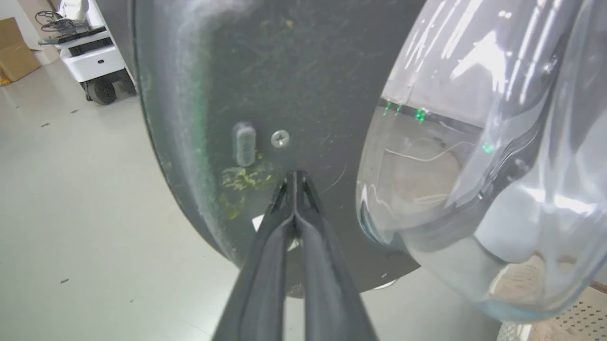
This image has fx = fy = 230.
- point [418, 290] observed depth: 52.2 cm.
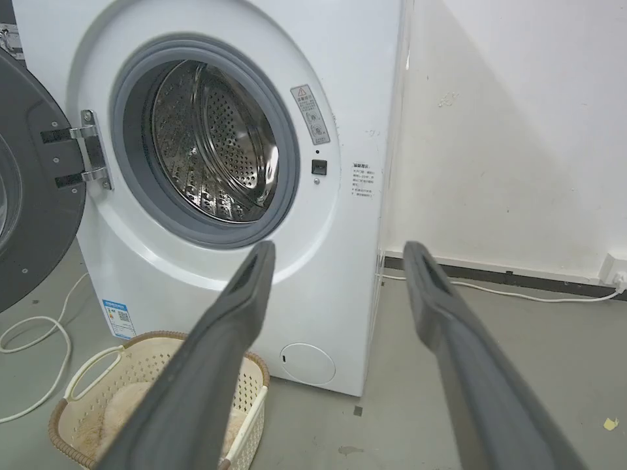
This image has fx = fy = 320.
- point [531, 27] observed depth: 72.2 cm.
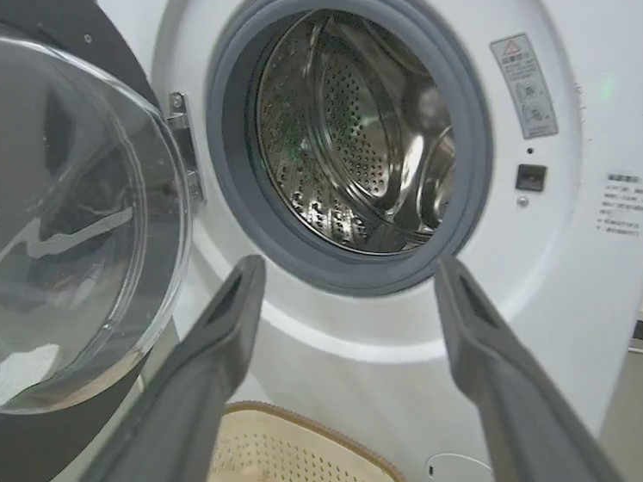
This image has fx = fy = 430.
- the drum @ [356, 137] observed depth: 81.9 cm.
